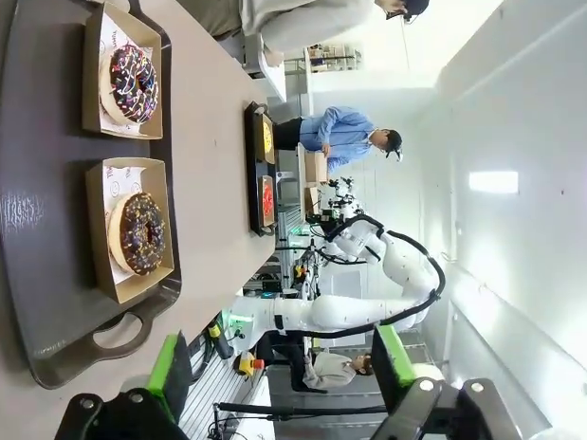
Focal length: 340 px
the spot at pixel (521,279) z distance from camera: 2.4 metres
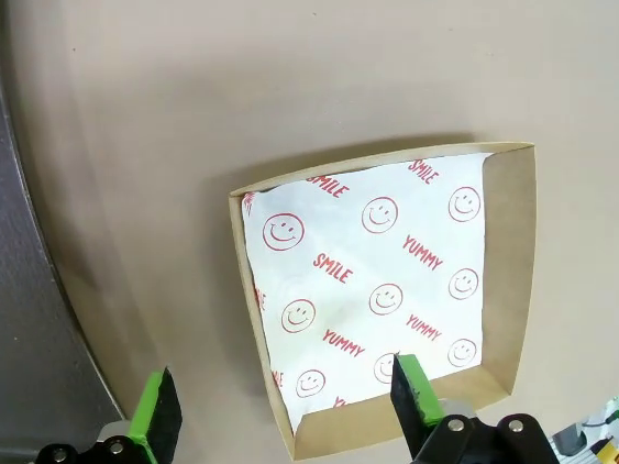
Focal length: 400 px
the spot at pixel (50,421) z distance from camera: 0.2 metres
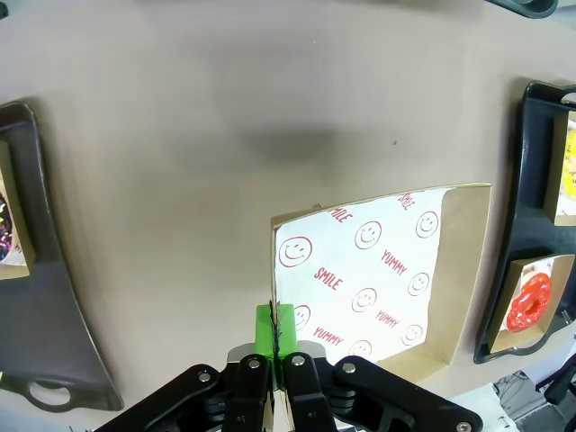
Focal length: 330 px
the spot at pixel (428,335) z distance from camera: 0.2 metres
